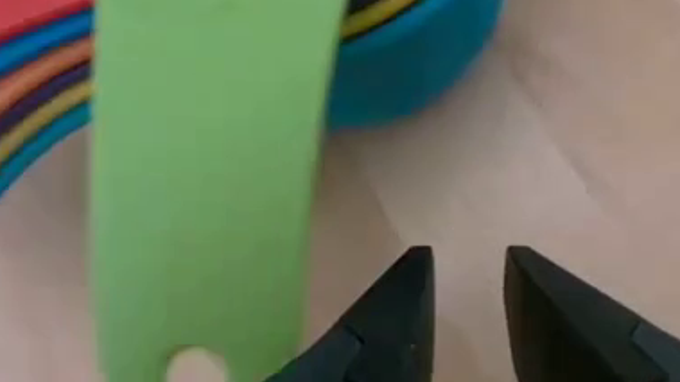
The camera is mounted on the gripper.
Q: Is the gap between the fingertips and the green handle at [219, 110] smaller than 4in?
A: Yep.
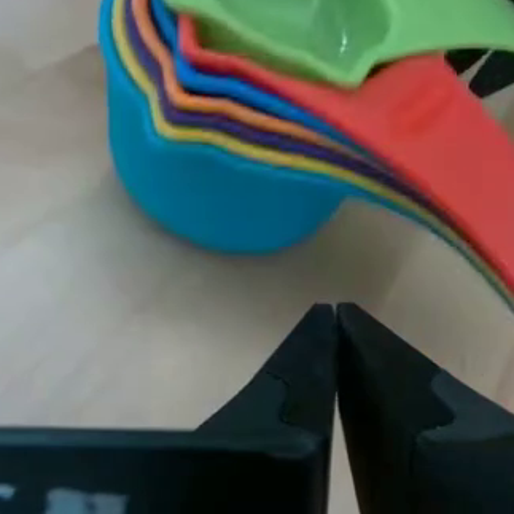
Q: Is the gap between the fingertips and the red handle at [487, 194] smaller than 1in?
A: Nope.
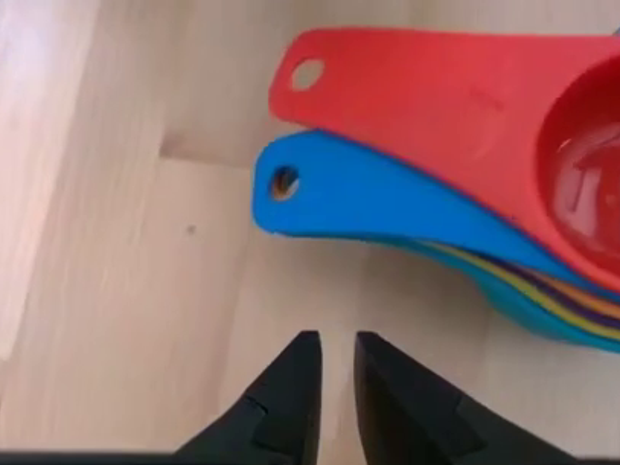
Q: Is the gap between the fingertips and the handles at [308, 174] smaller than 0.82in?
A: Nope.
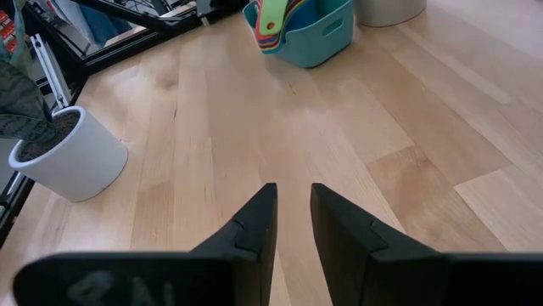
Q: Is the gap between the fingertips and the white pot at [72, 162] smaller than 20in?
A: Yep.
